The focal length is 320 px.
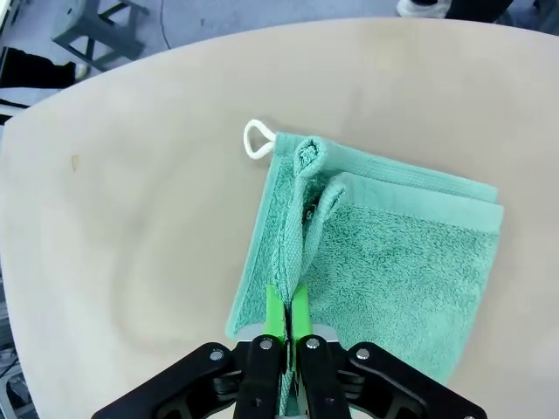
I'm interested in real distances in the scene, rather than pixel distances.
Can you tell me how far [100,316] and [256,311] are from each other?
20.9 centimetres

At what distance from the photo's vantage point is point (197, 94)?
26.1 cm

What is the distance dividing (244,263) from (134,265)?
12.1 cm

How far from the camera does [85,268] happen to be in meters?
0.313

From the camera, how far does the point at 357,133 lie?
8.80 inches

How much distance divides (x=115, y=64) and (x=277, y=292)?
175.9 cm

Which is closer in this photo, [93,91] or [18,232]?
[93,91]

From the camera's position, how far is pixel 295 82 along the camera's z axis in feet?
0.772

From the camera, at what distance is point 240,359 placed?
0.328 ft

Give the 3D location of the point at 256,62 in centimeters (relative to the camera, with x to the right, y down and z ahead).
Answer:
(-2.1, -13.0, 24.4)

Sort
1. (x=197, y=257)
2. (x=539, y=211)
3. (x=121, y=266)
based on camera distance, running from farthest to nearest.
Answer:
(x=121, y=266) > (x=197, y=257) > (x=539, y=211)

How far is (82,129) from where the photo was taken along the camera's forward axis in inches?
12.08

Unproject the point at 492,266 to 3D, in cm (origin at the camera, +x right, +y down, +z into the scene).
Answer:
(15.7, 3.7, 19.7)

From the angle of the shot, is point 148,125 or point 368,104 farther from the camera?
point 148,125

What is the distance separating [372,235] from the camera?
0.671ft

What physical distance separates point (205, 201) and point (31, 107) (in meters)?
0.358

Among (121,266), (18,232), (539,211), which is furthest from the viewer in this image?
(18,232)

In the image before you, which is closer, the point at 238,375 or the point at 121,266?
the point at 238,375

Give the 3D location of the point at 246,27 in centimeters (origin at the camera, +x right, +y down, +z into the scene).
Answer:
(-15.0, -81.8, 118.9)

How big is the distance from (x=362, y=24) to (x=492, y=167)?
15.1 cm

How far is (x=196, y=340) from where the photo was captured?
0.892 feet

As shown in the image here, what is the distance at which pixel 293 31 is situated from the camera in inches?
9.23

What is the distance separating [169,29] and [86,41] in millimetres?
521
